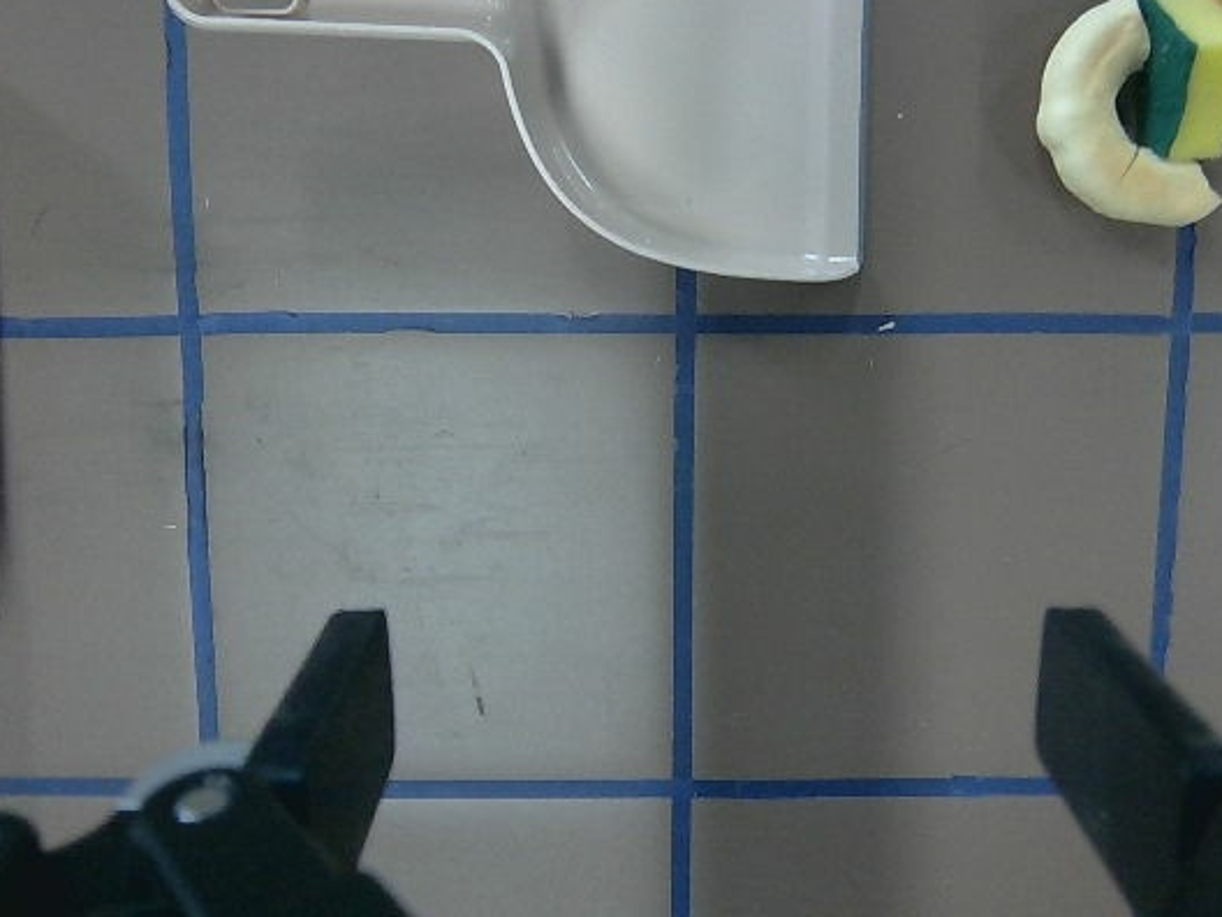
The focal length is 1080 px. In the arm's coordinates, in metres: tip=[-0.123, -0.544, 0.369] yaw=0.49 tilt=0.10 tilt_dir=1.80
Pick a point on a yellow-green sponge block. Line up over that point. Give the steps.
Yellow-green sponge block: at (1200, 42)
Spot straight below the gripper: (662, 357)
Gap right in the image: about 0.224 m
Gap up in the image: about 0.133 m
Image right, in the arm's axes = (cos(yaw), sin(yaw)) = (cos(0.49), sin(0.49)) = (0.882, 0.471)
Image up, in the arm's axes = (-sin(yaw), cos(yaw)) = (-0.471, 0.882)
Move = gap right * image right + gap up * image up = 0.224 * (0.882, 0.471) + 0.133 * (-0.471, 0.882) = (0.135, 0.223) m
Target = tip + move = (-0.123, -0.544) + (0.135, 0.223) = (0.012, -0.321) m
Length of the move = sqrt(0.135^2 + 0.223^2) = 0.261 m
Already lined up (within 0.02 m)? 0.261 >= 0.02, so no
